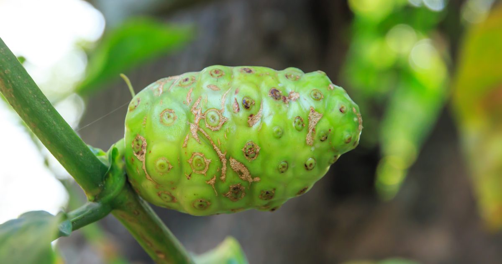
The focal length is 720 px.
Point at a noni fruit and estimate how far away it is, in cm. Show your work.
Location: (236, 138)
Edges: (124, 154), (361, 120)
Span in the image = sqrt((361 - 124)^2 + (154 - 120)^2) = 239 px
Real span ≈ 7.8 cm
Distance = focal length * real span / span in the image = 720 * 7.8 / 239 = 23.5 cm
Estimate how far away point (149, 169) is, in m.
0.232
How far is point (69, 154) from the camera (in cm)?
22.1
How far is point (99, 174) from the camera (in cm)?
23.1
